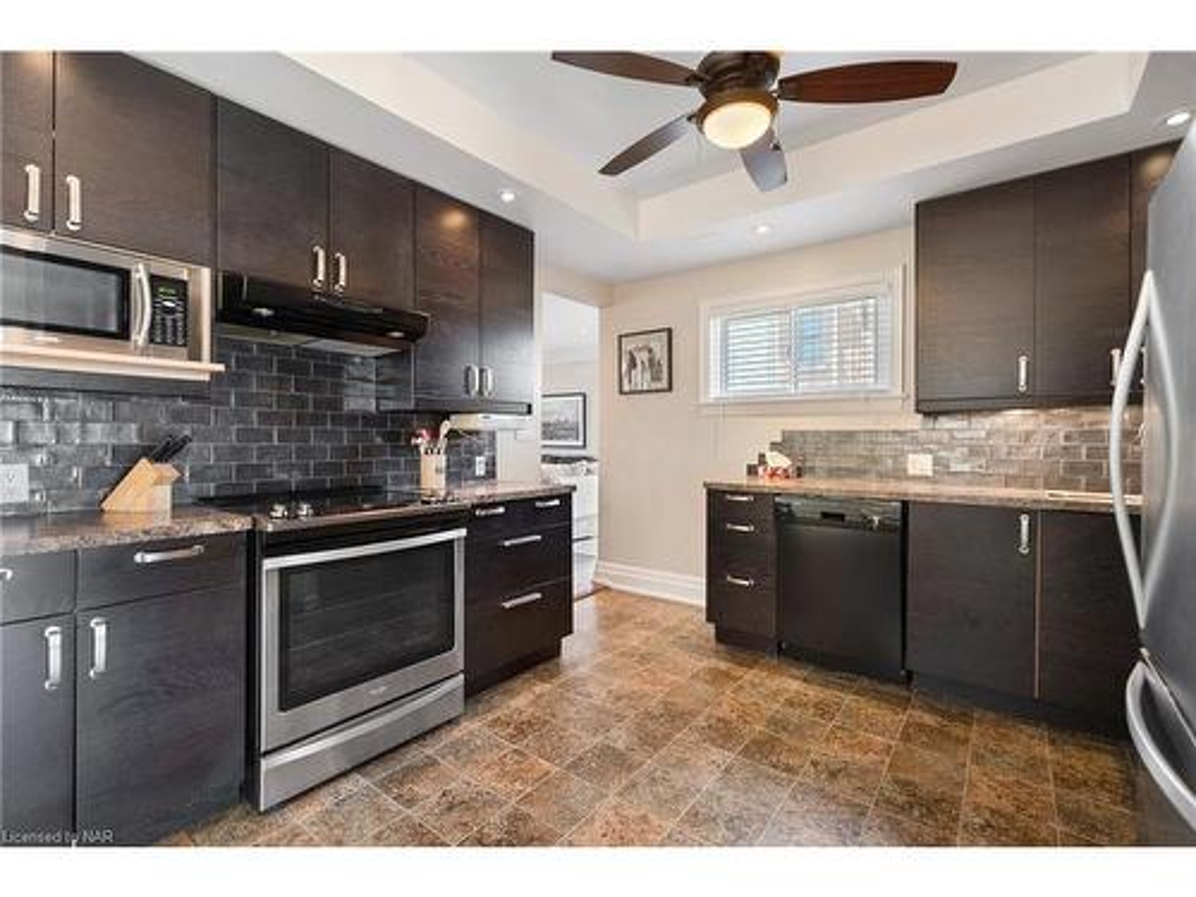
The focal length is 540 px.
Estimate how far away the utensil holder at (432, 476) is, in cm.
284.6
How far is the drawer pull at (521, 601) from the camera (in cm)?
272.3
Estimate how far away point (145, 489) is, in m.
1.876
